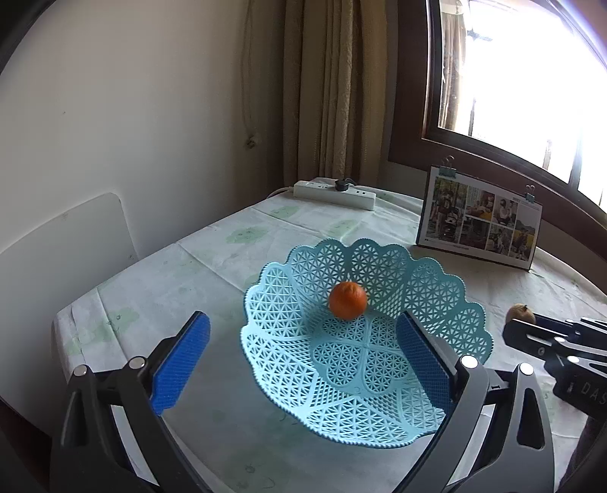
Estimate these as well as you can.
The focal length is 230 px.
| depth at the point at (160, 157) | 0.507m |
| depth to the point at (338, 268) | 0.261m |
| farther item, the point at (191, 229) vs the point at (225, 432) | The point at (191, 229) |
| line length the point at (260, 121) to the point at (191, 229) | 0.443m |
